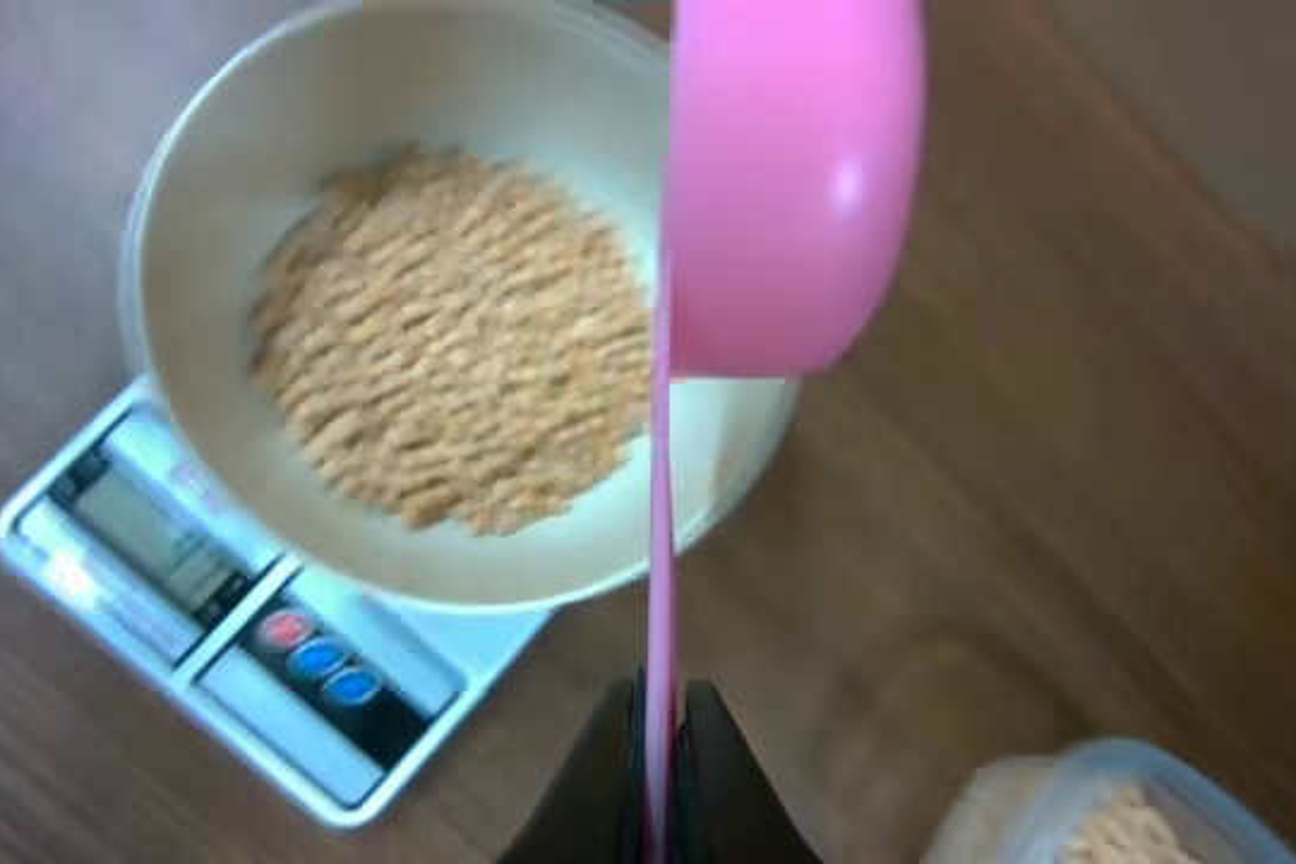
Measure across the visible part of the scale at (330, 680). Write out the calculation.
Physical span ≈ 15.2 cm
Edge pixels: (80, 434), (451, 731)
Span in the image = √((451 - 80)² + (731 - 434)²) = 475 px
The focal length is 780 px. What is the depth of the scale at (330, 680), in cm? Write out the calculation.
Depth = focal length × physical span / span in the image = 780 × 15.2 / 475 = 25.0 cm
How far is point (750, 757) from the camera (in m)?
0.072
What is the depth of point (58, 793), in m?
0.244
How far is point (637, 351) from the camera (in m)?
0.261
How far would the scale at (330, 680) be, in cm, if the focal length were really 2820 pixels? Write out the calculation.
Depth = focal length × physical span / span in the image = 2820 × 15.2 / 475 = 90.2 cm
